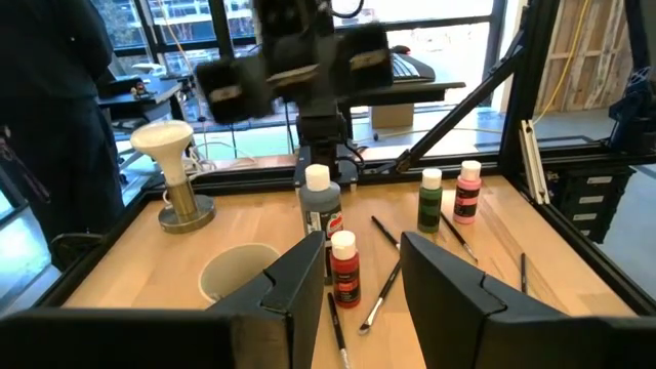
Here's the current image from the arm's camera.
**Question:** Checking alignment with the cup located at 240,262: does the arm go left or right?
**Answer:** Left!

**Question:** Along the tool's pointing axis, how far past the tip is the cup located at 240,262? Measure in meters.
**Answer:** Roughly 0.213 meters ahead of the tips.

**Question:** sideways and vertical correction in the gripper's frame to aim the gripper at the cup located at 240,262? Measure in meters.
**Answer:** Move 0.109 meters to the left and 0.144 meters down.

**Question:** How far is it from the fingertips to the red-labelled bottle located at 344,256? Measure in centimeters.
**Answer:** 26.3 centimeters, roughly.

